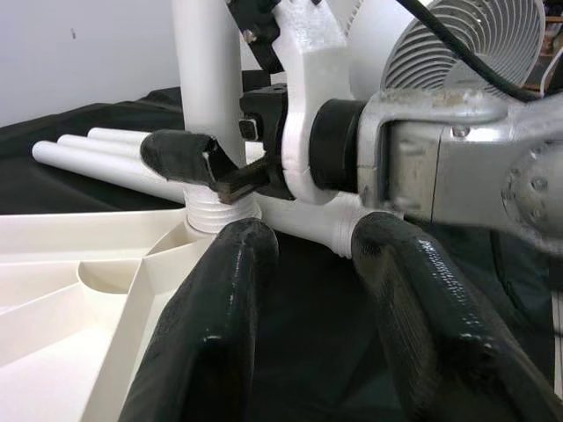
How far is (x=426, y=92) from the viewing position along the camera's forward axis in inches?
5.99

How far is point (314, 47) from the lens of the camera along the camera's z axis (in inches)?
6.44

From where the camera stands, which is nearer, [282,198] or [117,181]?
[282,198]

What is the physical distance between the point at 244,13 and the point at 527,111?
126 millimetres

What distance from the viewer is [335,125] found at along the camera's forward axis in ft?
0.54

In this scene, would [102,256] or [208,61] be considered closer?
[208,61]

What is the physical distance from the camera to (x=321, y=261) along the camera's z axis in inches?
10.22

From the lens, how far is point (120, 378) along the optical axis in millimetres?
168

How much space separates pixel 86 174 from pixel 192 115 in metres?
0.22

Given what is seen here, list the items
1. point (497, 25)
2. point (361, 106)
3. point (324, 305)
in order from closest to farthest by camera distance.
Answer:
point (361, 106) < point (324, 305) < point (497, 25)

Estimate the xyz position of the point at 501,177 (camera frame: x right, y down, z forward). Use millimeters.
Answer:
(85, -12, 140)

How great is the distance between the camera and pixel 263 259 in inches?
3.28

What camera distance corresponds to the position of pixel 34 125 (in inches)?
18.65

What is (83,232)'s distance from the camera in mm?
260

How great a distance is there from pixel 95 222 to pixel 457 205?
23.9 centimetres

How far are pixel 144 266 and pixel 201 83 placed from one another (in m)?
0.11

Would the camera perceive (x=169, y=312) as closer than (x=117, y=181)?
Yes

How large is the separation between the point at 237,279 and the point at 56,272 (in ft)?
0.70

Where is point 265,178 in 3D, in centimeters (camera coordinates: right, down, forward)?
(-1.1, -1.6, 19.7)

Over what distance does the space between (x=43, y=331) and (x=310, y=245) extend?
177 mm

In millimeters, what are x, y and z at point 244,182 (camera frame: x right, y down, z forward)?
(-22, -14, 190)

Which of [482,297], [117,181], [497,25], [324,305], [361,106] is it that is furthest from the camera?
[497,25]

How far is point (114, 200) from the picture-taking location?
1.064ft
